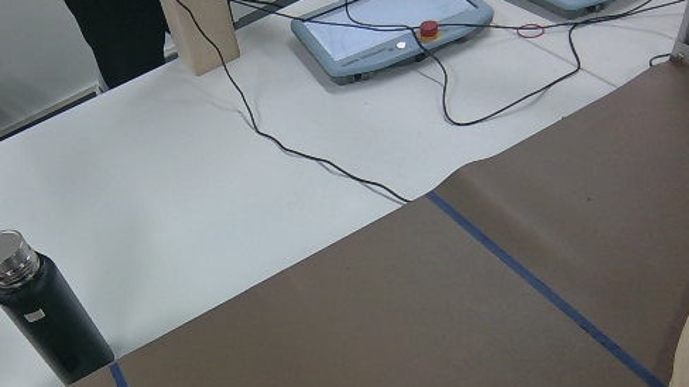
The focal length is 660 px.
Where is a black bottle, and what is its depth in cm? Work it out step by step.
Position in the image: (30, 288)
Opposite edges: (14, 323), (68, 287)
Size in the image = sqrt((68 - 14)^2 + (323 - 287)^2) = 65 px
Real size ≈ 6.5 cm
Distance = focal length * real size / size in the image = 660 * 6.5 / 65 = 66.0 cm
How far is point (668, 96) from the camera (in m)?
0.76
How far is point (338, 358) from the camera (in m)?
0.64
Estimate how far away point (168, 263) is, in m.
0.91
